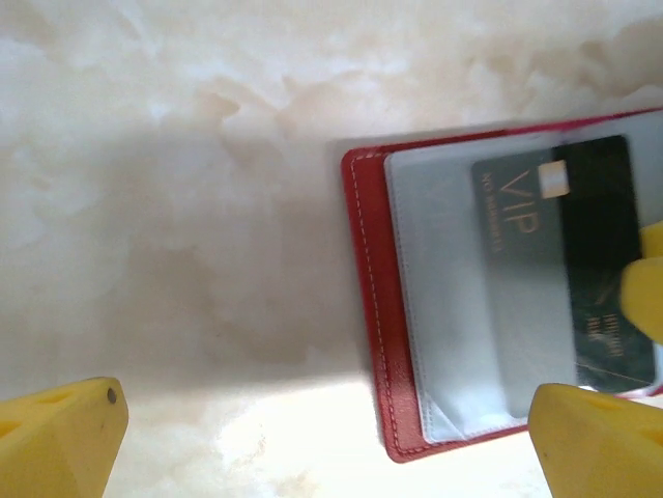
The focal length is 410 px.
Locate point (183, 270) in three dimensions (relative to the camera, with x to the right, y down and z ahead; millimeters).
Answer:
(-44, 6, 128)

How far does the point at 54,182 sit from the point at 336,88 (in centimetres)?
9.1

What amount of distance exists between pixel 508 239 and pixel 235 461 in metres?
0.115

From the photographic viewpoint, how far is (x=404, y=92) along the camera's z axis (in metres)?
0.135

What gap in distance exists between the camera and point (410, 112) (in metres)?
0.136

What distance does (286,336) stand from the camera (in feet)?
0.437

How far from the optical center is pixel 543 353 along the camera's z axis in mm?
136

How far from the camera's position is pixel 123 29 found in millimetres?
122

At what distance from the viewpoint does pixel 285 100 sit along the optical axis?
130 millimetres

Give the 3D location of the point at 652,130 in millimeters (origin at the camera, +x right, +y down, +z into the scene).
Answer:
(109, -41, 134)

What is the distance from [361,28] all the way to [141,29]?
0.225ft

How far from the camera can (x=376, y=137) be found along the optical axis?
13.4 centimetres

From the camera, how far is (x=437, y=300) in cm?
13.6

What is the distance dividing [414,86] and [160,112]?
8.2 cm

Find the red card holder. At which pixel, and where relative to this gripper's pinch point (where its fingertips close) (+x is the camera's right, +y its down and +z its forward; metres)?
[371,311], offset (0.015, -0.015, 0.042)
